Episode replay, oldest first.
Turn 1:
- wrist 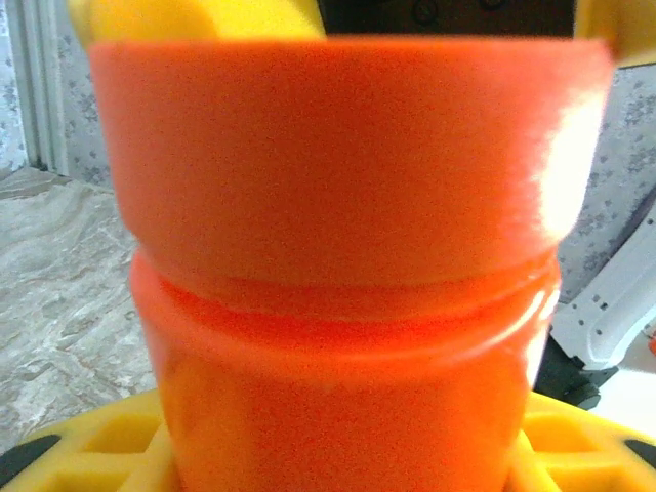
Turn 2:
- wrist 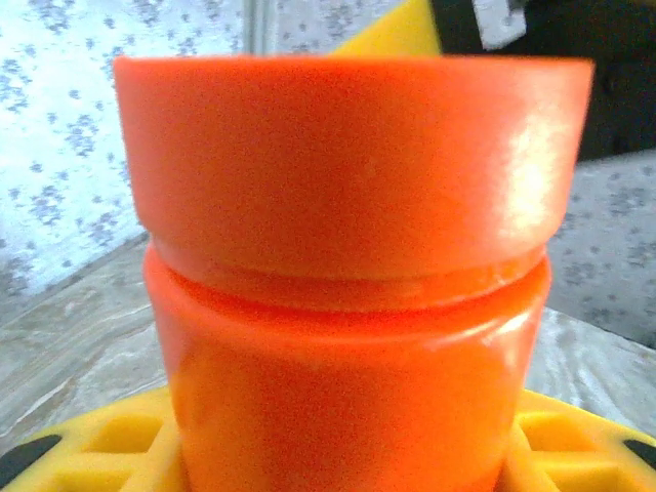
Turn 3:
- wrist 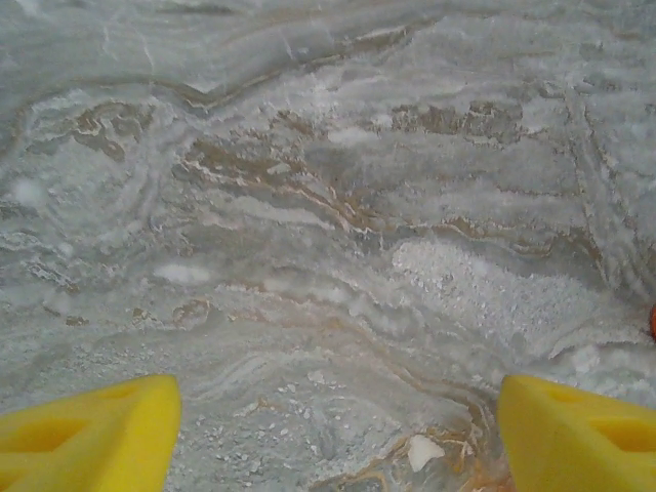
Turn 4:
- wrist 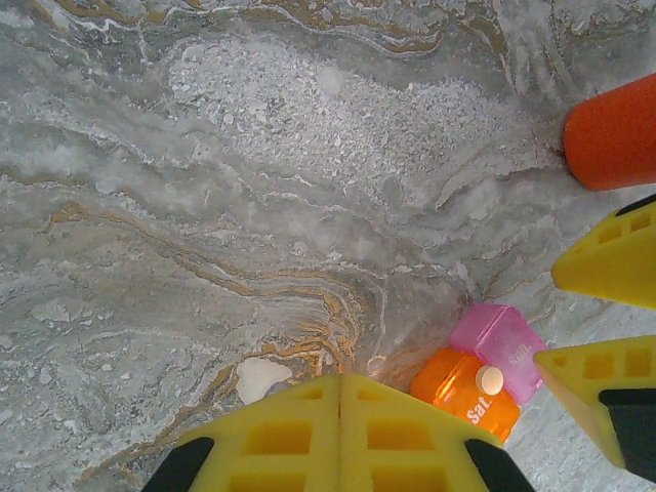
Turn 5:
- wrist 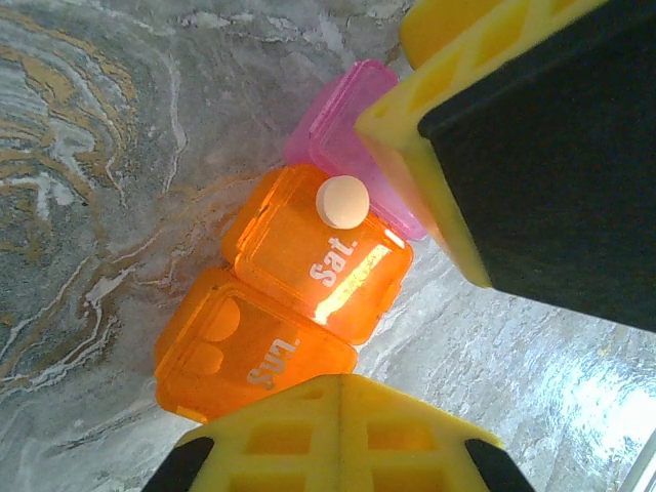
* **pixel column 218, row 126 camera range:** 0.10 m.
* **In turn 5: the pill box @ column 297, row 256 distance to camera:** 0.09 m.
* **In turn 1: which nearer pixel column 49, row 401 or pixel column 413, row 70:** Pixel column 413, row 70.
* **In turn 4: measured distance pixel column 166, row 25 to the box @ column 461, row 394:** 0.18 m.
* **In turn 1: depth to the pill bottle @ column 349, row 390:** 0.05 m.
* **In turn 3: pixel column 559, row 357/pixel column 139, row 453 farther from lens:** Pixel column 559, row 357.
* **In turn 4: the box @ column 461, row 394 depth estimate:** 0.16 m.
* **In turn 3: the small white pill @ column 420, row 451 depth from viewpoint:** 0.24 m.
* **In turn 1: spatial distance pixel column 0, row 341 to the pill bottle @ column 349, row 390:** 0.49 m.
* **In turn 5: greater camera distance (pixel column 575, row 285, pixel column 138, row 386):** Pixel column 138, row 386.
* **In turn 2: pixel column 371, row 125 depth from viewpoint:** 0.04 m.
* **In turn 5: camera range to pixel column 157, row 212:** 0.09 m.
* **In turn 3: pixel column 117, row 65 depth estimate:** 0.29 m.
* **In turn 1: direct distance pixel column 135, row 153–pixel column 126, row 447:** 0.05 m.
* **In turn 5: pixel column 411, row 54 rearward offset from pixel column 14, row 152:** 0.03 m.
